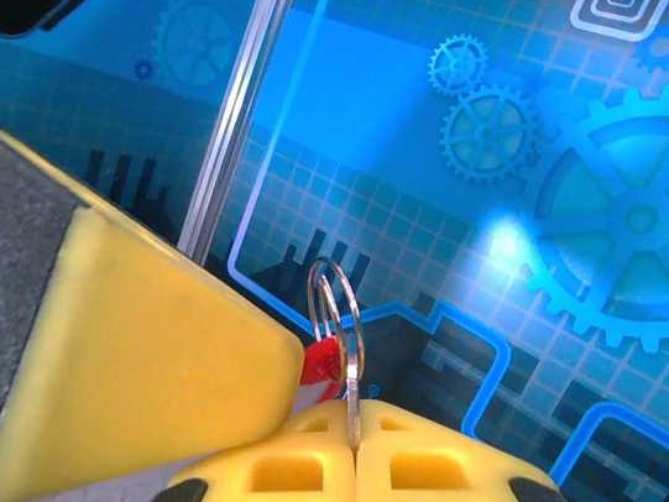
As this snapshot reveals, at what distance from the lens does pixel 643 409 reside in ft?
1.718

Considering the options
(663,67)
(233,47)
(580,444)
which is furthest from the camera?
(233,47)

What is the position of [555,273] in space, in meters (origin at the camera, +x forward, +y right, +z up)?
(0.573, 0.266, -0.027)

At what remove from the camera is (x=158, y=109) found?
2.373 feet

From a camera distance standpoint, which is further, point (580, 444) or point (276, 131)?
point (276, 131)

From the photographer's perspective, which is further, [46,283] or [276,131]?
[276,131]

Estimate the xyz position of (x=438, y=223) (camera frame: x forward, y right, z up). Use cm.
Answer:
(65.3, 14.1, 3.8)

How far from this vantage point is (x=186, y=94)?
746 mm

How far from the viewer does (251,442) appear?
0.241 ft

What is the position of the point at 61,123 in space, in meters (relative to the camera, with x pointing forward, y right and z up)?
(0.625, -0.351, 0.165)

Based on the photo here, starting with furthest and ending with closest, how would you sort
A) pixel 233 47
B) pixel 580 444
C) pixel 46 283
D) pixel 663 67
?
pixel 233 47 > pixel 580 444 > pixel 663 67 > pixel 46 283

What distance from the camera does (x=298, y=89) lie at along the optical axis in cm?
77.3

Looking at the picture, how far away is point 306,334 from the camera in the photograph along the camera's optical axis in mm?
774

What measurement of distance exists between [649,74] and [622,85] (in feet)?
0.090

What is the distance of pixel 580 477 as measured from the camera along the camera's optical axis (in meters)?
0.558

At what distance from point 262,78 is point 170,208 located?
0.878ft

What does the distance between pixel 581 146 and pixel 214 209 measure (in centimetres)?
59.0

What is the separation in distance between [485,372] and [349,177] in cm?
33.6

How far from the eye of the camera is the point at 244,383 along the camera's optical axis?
0.069 metres

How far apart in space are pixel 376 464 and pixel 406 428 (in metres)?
0.012

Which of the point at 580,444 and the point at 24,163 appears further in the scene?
the point at 580,444

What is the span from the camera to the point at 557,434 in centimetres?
57.2

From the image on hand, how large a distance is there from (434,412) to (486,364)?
0.335 ft
